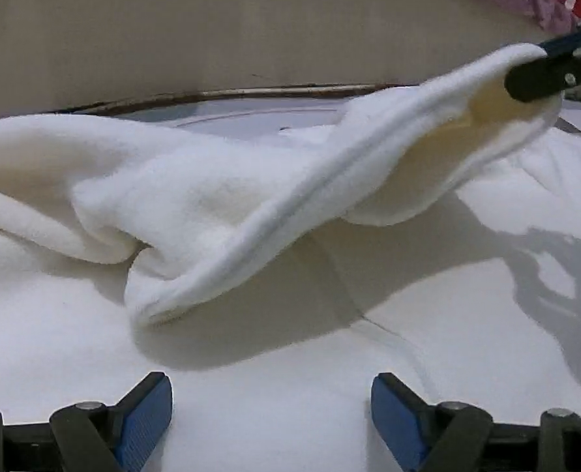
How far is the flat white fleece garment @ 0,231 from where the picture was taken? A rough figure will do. 8 inches
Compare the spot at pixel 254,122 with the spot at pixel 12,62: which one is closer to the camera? the spot at pixel 12,62
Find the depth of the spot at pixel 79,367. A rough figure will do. 7 inches
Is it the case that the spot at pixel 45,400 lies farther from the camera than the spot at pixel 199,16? nope
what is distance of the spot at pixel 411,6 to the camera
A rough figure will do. 16 inches
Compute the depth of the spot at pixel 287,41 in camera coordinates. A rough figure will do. 16 inches
